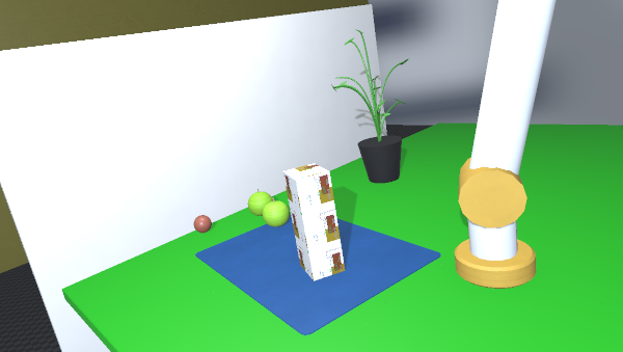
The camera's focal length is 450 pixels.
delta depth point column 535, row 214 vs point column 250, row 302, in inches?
6.1 in
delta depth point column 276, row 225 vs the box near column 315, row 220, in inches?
10.5 in
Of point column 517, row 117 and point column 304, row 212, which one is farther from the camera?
point column 304, row 212
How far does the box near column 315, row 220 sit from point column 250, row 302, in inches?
6.8 in
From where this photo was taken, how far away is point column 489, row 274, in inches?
26.4 in
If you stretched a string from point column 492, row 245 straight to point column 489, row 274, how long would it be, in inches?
1.7 in
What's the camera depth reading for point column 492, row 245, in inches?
26.8 in
